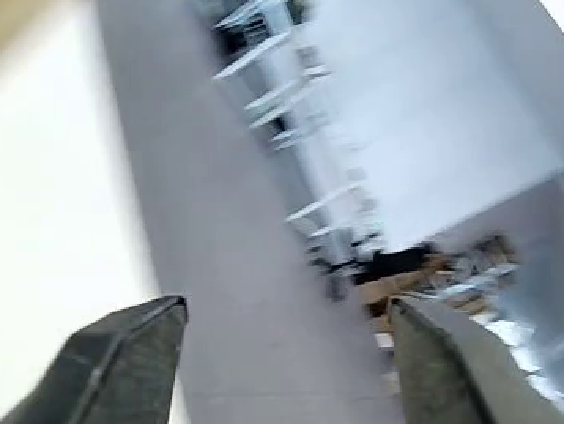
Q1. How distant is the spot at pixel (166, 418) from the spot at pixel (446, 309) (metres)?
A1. 0.056

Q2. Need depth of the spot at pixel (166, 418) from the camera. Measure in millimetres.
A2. 87

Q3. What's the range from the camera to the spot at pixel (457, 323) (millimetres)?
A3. 75

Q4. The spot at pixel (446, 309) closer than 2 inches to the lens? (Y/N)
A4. N

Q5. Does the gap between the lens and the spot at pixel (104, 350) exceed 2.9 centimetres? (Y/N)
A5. Y

